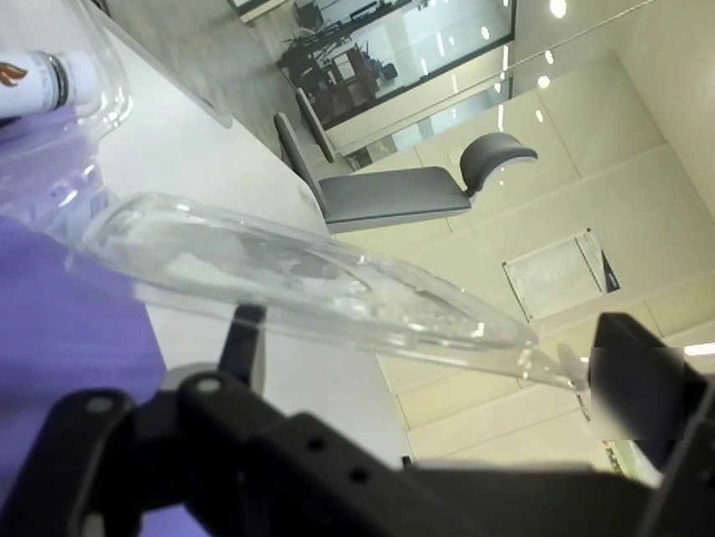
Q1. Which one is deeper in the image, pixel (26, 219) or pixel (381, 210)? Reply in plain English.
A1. Pixel (381, 210), I'd say.

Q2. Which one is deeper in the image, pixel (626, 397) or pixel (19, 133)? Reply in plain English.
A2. Pixel (19, 133), I'd say.

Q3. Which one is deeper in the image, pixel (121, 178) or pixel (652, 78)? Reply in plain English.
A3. Pixel (652, 78), I'd say.

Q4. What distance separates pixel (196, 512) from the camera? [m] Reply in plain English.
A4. Somewhere near 0.114 m.

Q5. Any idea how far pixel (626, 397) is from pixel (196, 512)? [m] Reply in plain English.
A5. Roughly 0.100 m.

